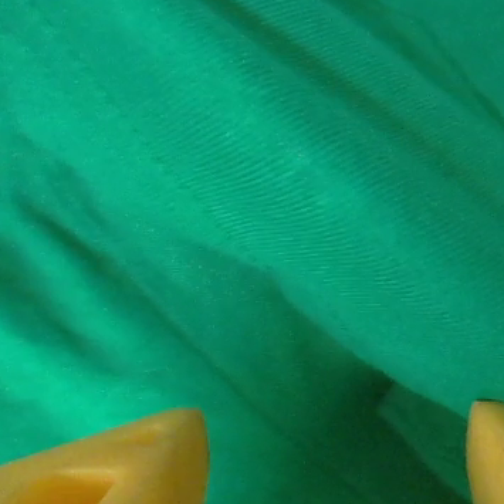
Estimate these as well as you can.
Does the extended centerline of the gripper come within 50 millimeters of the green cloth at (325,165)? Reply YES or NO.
YES
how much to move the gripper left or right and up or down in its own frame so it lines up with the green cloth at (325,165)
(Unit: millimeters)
2 millimeters left, 37 millimeters up.
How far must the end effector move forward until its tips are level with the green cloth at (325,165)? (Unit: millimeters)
28 millimeters forward.
